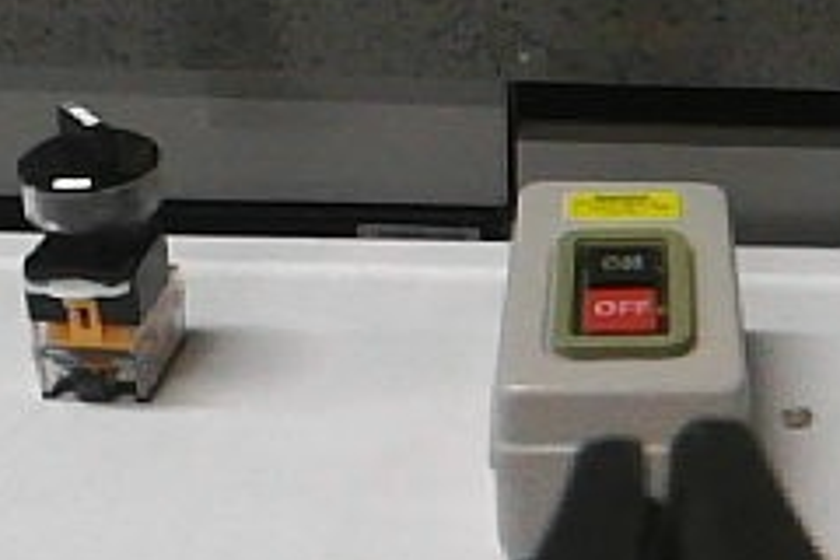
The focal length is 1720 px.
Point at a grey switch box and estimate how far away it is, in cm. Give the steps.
Pixel: (617, 334)
Edge pixels: (498, 371), (747, 371)
Apparent size = 747 - 498 = 249 px
True size ≈ 5.6 cm
Distance from the camera = focal length · true size / apparent size = 1720 · 5.6 / 249 = 38.7 cm
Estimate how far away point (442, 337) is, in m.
0.49
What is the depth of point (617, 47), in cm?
50.4
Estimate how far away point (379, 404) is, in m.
0.46
